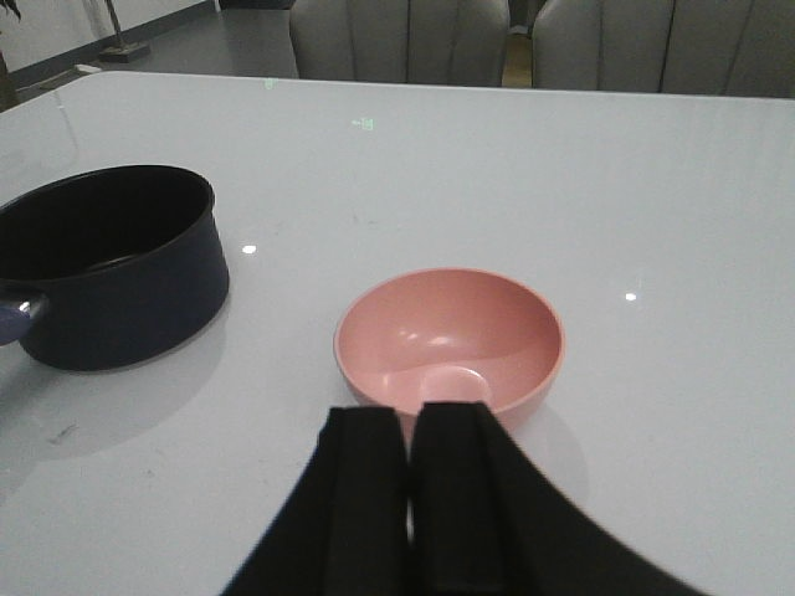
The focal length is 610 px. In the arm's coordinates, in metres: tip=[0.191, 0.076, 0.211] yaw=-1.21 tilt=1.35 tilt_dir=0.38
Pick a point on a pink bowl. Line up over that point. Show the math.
Pink bowl: pixel (435, 334)
Where the gripper would land: (410, 451)
Gap right in the image ≈ 0.005 m
Gap up in the image ≈ 0.247 m
Image right, in the arm's axes = (cos(yaw), sin(yaw)) = (cos(-1.21), sin(-1.21)) = (0.353, -0.936)
Image up, in the arm's axes = (-sin(yaw), cos(yaw)) = (0.936, 0.353)
Move = gap right × image right + gap up × image up = 0.005 × (0.353, -0.936) + 0.247 × (0.936, 0.353) = (0.233, 0.083) m
Target = tip + move = (0.191, 0.076) + (0.233, 0.083) = (0.424, 0.159) m
Distance to move = √(0.233² + 0.083²) = 0.247 m
Already lined up (within 0.02 m)? 0.247 ≥ 0.02, so no
